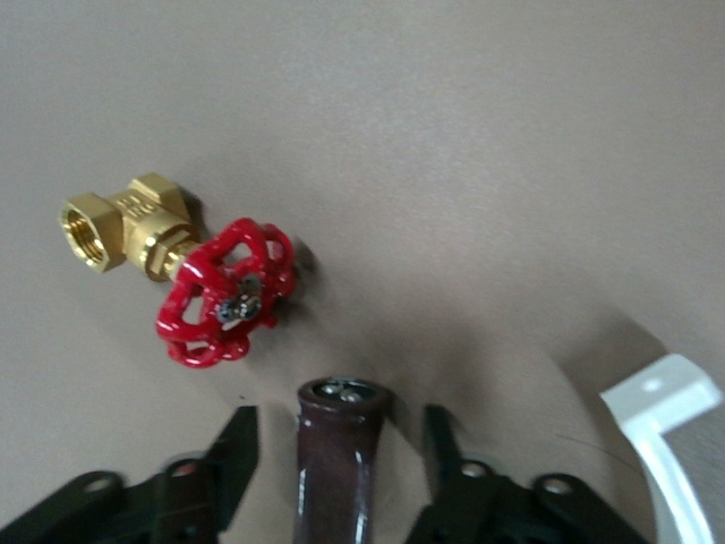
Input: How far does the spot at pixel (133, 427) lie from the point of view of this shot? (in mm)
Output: about 184 millimetres
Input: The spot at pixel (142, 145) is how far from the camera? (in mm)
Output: about 175 millimetres
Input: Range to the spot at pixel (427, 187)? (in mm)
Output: about 148 millimetres
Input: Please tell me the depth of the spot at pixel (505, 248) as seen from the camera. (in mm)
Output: about 143 millimetres
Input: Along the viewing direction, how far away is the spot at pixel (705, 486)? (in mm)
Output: about 133 millimetres
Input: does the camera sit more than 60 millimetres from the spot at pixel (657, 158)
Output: yes
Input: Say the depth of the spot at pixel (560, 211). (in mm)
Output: about 139 millimetres
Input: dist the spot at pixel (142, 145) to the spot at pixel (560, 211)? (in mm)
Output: about 159 millimetres
